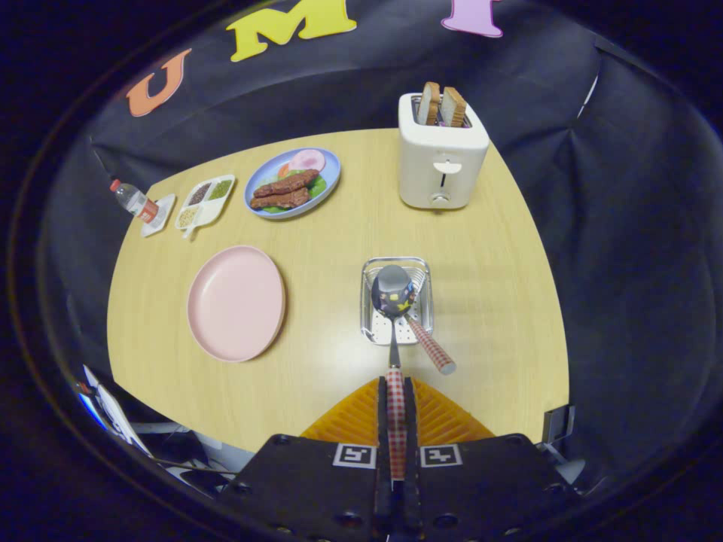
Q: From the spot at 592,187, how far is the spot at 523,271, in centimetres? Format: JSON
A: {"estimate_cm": 48.8}
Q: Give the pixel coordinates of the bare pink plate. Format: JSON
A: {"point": [235, 303]}
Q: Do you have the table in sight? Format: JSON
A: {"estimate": true}
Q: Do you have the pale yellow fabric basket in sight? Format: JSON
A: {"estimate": false}
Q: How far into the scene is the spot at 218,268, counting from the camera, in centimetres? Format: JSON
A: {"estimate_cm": 39.8}
